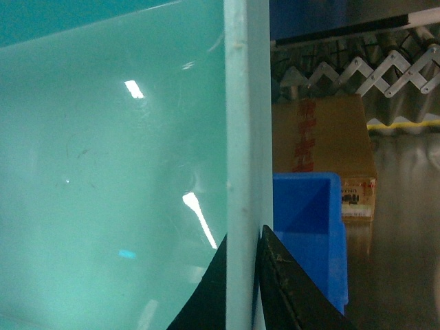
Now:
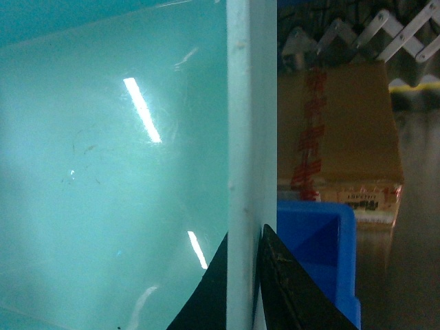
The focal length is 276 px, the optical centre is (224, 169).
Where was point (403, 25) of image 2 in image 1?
[373, 69]
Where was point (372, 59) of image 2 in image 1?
[351, 93]
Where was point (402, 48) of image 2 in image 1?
[374, 86]
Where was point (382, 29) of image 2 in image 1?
[358, 71]
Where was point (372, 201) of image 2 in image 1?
[354, 195]
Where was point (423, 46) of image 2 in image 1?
[389, 85]
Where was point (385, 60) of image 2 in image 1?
[361, 95]
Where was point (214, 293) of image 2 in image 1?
on the gripper
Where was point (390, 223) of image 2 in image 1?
[369, 217]
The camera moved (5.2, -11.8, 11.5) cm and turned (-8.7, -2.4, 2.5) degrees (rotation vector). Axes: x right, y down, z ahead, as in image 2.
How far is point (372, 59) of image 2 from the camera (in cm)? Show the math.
In image 1: (351, 93)
Lens distortion: small
Corrected for the turn = (351, 93) rotated by (8.7, 2.4, -2.5) degrees = (369, 37)
Disparity in y = 37 - 59 = -22 px
Pixels from centre = 37 - 169 = -132 px
Depth = (focal length * move down - pixels from centre * move ahead) / disparity = (276 * (-11.8) - (-132) * 11.5) / (-22) = (-3256.8 - (-1518)) / (-22) = -1738.8 / (-22) = 79.0 cm
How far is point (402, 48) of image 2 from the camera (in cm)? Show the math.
In image 1: (374, 86)
Lens distortion: small
Corrected for the turn = (374, 86) rotated by (8.7, 2.4, -2.5) degrees = (394, 27)
Disparity in y = 27 - 48 = -21 px
Pixels from centre = 27 - 169 = -142 px
Depth = (focal length * move down - pixels from centre * move ahead) / disparity = (276 * (-11.8) - (-142) * 11.5) / (-21) = (-3256.8 - (-1633)) / (-21) = -1623.8 / (-21) = 77.3 cm
